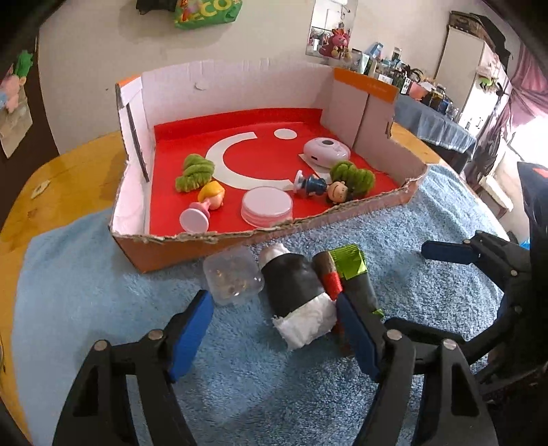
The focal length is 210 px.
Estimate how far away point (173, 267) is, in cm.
13.4
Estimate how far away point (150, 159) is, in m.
0.202
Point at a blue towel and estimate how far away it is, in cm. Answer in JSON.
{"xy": [103, 309], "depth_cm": 10.5}
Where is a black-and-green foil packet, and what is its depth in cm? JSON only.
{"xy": [353, 274], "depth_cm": 13.6}
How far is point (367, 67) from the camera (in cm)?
83.9
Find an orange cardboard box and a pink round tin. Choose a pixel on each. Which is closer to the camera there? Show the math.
Orange cardboard box: at (164, 254), depth ≈ 11.4 cm
Pink round tin: at (267, 206), depth ≈ 15.0 cm
Depths: 11.4 < 15.0
Closer to the camera: orange cardboard box
